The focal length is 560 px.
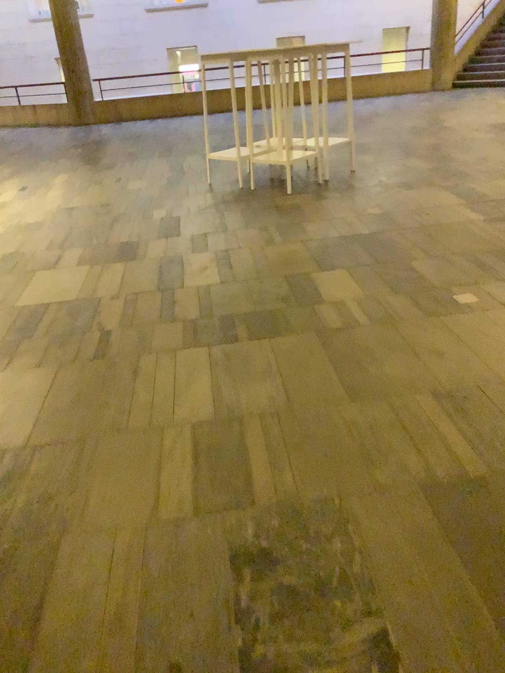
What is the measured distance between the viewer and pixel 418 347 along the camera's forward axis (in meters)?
2.37

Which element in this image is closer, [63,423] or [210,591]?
[210,591]

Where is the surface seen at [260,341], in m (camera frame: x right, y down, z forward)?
(0.04, 0.06, 2.54)

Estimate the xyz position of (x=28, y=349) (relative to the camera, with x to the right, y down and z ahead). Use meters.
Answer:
(-1.07, 0.10, 2.67)

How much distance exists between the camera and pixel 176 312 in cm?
291

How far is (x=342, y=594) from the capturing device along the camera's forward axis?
4.36 ft

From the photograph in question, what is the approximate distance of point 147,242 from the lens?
4082mm

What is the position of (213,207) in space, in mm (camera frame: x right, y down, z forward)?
(-331, -1049, 4805)

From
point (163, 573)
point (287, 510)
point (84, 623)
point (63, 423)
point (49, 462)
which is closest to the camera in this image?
point (84, 623)

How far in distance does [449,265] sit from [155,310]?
5.53ft

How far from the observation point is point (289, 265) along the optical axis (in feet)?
11.2

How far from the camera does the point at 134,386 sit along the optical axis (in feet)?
7.49

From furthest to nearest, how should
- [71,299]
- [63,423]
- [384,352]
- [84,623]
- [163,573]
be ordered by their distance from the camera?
1. [71,299]
2. [384,352]
3. [63,423]
4. [163,573]
5. [84,623]

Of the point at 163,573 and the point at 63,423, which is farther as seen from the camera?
the point at 63,423

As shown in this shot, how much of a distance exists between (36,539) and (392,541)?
3.22ft

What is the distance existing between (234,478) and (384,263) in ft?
6.53

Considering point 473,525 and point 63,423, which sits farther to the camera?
point 63,423

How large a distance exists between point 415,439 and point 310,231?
243 cm

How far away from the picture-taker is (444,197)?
4496mm

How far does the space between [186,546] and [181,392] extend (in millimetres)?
799

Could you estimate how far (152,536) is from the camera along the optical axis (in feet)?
5.06

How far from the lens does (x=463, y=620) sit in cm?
125

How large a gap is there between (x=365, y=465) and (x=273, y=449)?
0.30 metres
